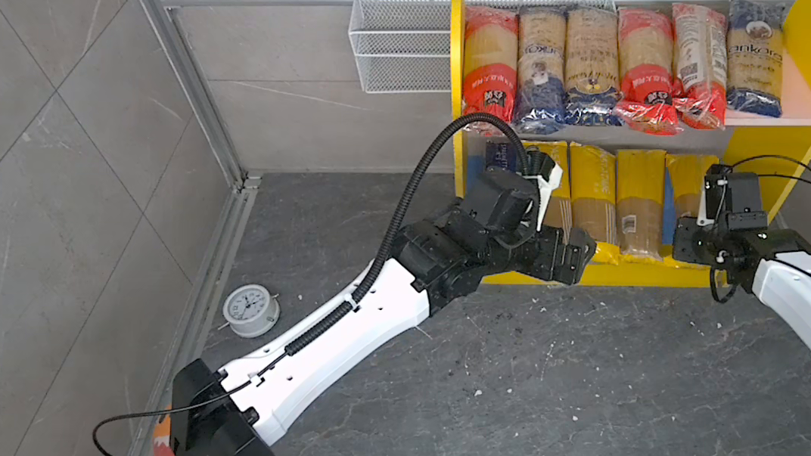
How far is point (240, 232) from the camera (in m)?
1.144
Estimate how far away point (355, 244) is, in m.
1.111
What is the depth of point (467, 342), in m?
0.971
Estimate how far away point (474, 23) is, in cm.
82.5
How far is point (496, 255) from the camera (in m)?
0.592
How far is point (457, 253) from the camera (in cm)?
52.6
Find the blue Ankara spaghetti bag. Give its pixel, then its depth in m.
(753, 49), 0.781 m
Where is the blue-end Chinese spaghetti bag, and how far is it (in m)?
(595, 92), 0.716 m
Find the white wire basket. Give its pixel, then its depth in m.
(394, 35), 0.923 m
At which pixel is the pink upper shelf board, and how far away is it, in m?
(798, 108), 0.735 m
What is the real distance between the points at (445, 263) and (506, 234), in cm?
8.8
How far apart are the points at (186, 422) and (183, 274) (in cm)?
72.1
